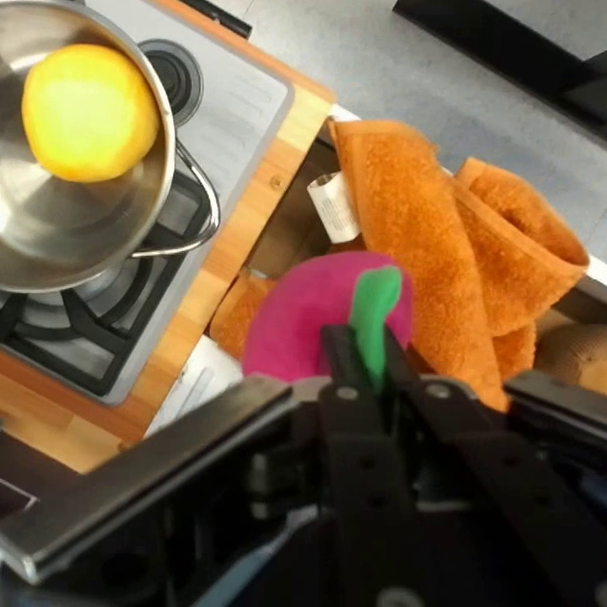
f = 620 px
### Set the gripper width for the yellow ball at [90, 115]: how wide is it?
6.0 cm or so.

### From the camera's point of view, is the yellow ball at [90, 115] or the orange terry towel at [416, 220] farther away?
The orange terry towel.

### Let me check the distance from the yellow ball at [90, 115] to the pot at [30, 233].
Straight line: 8.9 cm.

